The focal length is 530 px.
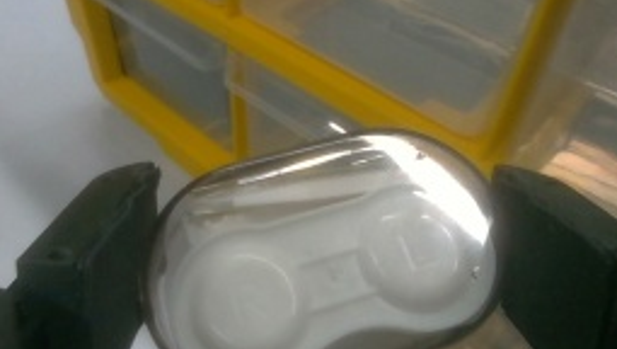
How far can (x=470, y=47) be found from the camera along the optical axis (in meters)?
0.161

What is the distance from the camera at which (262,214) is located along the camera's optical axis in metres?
0.081

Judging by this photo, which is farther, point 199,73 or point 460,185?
point 199,73

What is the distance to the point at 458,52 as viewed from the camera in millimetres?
165

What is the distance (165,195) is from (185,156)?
26 millimetres

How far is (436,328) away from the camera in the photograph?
0.258 feet

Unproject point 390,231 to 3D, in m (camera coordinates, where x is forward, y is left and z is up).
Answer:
(0.080, -0.012, -0.008)

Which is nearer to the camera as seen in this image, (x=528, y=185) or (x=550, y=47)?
(x=528, y=185)

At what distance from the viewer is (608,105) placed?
14.3 centimetres

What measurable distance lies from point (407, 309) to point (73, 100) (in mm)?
342

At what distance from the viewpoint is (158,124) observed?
31.4 cm

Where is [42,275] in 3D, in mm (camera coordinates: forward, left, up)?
(63, 33, -12)

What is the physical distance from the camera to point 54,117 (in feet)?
1.137

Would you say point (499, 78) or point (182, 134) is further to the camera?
point (182, 134)

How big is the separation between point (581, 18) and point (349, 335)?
0.105 metres

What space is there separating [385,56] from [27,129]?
263mm

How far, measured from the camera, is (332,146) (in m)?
0.084

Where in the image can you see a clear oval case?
(320, 265)
